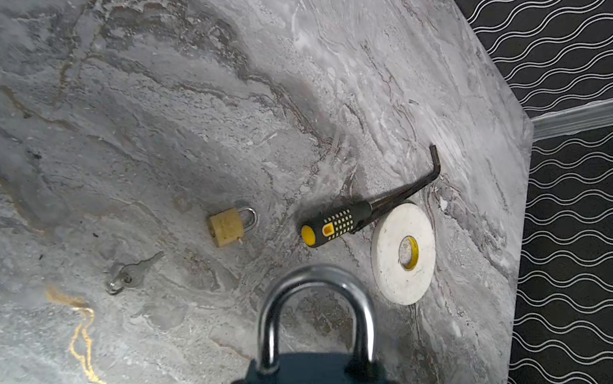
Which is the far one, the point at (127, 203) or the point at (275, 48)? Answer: The point at (275, 48).
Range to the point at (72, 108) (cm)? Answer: About 22.1 centimetres.
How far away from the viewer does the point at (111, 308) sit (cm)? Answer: Somewhere near 22.1 centimetres.
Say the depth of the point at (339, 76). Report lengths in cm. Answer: It's about 36.9 centimetres away.
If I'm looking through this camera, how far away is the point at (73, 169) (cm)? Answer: I'd say 21.7 centimetres.
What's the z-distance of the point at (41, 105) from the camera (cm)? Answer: It's about 21.1 centimetres away.
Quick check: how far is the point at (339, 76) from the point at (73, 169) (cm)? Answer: ~26.4 centimetres
